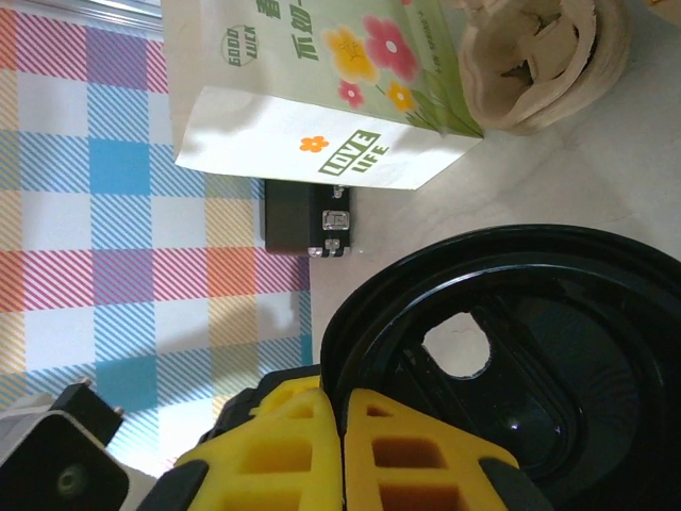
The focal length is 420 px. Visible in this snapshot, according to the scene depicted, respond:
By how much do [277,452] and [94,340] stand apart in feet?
2.223

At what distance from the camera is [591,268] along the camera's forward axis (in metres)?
0.089

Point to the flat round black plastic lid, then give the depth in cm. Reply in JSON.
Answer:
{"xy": [511, 362], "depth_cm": 10.5}

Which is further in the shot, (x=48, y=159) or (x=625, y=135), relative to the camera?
(x=48, y=159)

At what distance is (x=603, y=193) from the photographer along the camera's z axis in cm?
30.8

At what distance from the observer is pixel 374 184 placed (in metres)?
0.452

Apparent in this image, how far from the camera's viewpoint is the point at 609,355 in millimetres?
98

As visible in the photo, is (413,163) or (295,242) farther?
(295,242)

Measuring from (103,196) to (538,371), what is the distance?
70.0cm

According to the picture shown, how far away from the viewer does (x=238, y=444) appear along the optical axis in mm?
67

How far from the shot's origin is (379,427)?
7.2cm

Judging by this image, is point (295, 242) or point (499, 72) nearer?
point (499, 72)

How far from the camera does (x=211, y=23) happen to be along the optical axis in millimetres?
276

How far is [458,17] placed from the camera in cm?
42.5

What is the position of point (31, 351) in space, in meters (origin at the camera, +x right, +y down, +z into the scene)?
(-0.438, 0.137, 0.596)

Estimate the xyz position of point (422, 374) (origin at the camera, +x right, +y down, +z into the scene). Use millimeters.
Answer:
(21, 29, 102)

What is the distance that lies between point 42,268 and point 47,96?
25.8cm

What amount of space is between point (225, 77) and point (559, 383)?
0.260 metres
